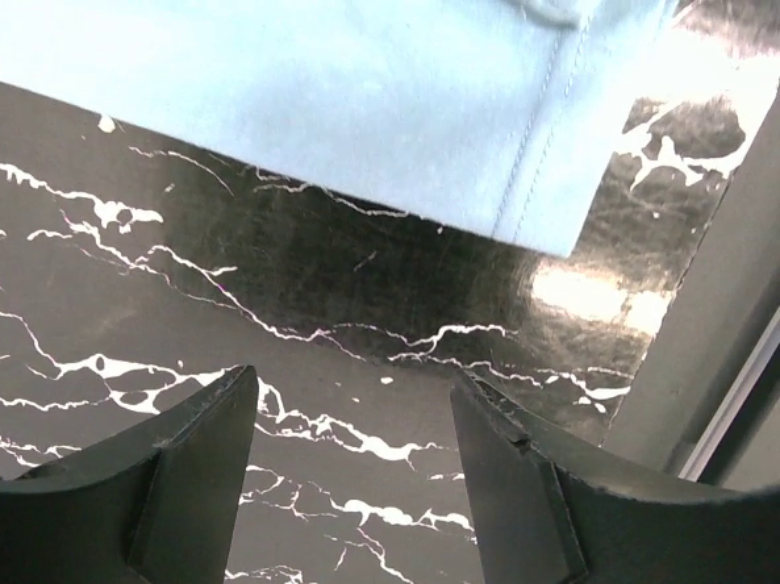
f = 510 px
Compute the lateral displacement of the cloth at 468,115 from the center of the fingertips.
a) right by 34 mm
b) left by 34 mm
a)
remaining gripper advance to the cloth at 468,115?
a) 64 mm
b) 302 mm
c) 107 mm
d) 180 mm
a)
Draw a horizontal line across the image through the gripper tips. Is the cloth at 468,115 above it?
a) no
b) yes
b)
